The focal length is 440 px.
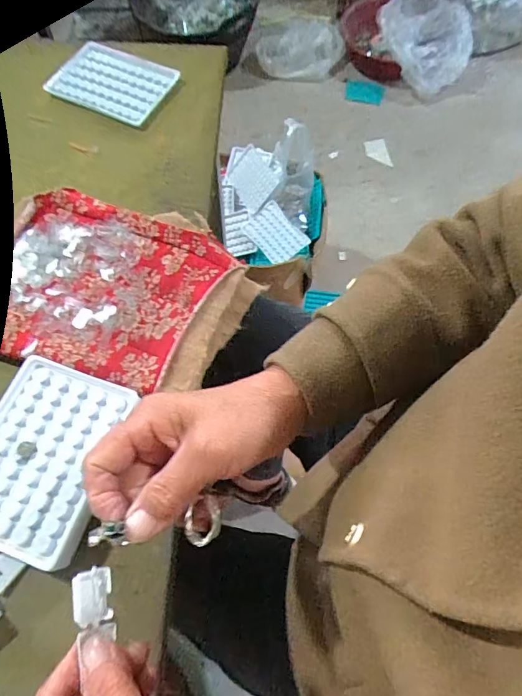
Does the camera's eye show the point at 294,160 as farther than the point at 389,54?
No

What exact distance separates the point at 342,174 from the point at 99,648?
139.5 cm

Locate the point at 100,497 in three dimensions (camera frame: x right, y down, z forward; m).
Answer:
(-0.084, 0.078, 0.230)

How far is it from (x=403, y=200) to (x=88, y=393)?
1301mm

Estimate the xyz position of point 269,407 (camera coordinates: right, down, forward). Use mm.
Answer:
(5, 34, 248)

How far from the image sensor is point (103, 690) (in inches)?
8.20

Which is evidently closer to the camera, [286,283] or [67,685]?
[67,685]

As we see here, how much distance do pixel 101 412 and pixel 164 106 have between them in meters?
0.365

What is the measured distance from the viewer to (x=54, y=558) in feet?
0.944

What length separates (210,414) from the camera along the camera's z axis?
0.237m

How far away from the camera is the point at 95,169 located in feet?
1.515

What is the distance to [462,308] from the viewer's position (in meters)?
0.287

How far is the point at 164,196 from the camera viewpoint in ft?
1.469

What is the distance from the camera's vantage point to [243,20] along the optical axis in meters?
1.403

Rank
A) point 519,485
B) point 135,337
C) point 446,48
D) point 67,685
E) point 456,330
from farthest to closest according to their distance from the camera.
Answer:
point 446,48 → point 135,337 → point 456,330 → point 67,685 → point 519,485

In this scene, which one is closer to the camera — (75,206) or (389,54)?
(75,206)

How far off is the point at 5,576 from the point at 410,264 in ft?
1.149

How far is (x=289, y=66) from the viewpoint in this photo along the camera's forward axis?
1555mm

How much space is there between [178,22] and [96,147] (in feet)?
4.096

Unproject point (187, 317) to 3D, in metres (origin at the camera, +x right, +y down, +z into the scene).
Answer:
(-0.061, -0.026, 0.368)

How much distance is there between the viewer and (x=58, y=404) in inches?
13.08

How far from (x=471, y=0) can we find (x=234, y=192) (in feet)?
3.857

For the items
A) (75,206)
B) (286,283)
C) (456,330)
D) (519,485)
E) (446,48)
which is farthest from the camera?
(446,48)
